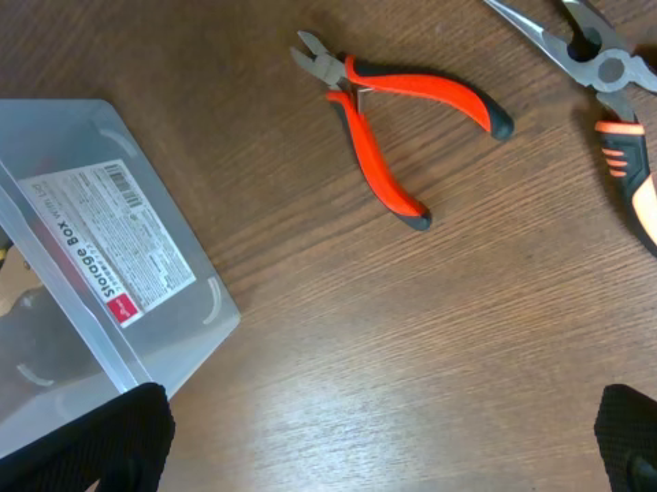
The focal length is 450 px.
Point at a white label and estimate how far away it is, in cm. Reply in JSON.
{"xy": [92, 205], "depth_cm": 22.5}
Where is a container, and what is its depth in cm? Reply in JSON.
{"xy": [129, 316], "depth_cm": 21.6}
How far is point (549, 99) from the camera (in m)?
0.198
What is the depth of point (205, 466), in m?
0.389
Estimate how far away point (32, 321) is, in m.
0.386
